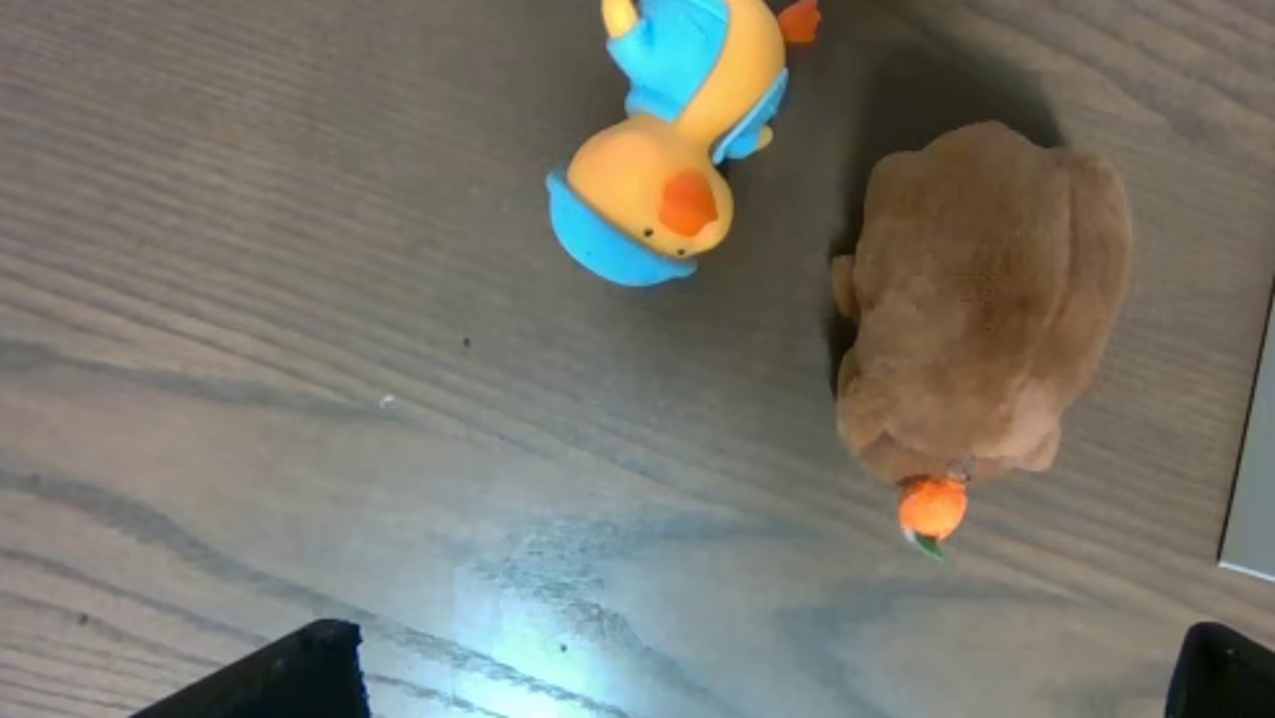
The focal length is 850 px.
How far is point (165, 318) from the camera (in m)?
0.28
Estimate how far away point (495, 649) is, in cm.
28.8
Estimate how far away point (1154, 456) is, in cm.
31.6
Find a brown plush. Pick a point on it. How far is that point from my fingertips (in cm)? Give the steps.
Where the fingertips would meet: at (747, 670), depth ≈ 9.5 cm
Brown plush: at (984, 290), depth ≈ 22.5 cm
Forward = object depth - fingertip depth = 22.5 - 9.5 = 13.0 cm
Right of the fingertips ≈ 6.2 cm
Down from the fingertips ≈ -5.5 cm
Straight-line distance = √(forward² + right² + down²) = √(13.0² + 6.2² + (-5.5)²) = 15.4 cm
